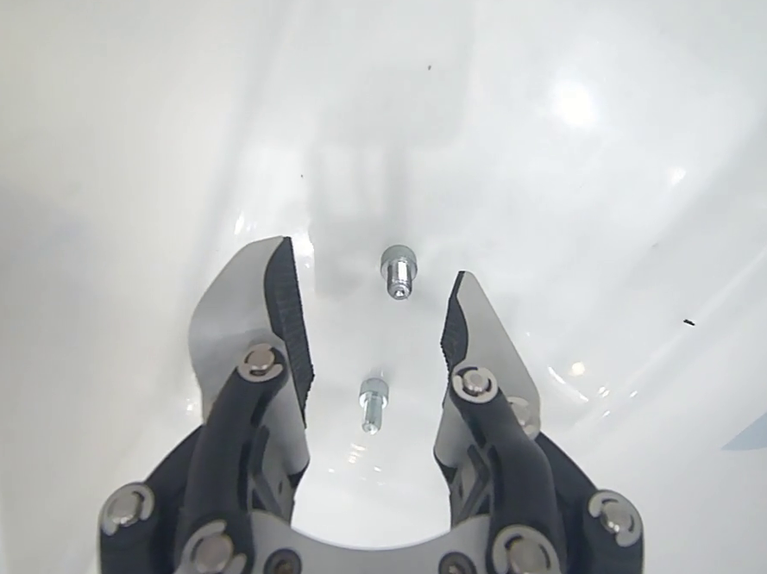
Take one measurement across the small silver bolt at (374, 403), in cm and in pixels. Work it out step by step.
Physical size: about 2.3 cm
Opposite edges: (374, 377), (374, 433)
Size in pixels = 433 - 377 = 56 px
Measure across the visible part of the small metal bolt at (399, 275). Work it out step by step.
Physical size: about 1.9 cm
Opposite edges: (399, 245), (399, 299)
Size in pixels = 299 - 245 = 54 px
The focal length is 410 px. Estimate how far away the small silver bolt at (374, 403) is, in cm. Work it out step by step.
Distance from the camera = focal length * physical size / size in pixels = 410 * 2.3 / 56 = 16.8 cm
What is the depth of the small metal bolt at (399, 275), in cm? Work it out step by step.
Distance from the camera = focal length * physical size / size in pixels = 410 * 1.9 / 54 = 14.4 cm
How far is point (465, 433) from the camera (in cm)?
8.5
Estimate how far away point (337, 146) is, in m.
0.13
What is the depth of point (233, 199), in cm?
14.0
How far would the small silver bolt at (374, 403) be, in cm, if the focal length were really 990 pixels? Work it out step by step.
Distance from the camera = focal length * physical size / size in pixels = 990 * 2.3 / 56 = 40.7 cm
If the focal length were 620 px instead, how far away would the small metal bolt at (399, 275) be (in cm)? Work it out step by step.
Distance from the camera = focal length * physical size / size in pixels = 620 * 1.9 / 54 = 21.8 cm
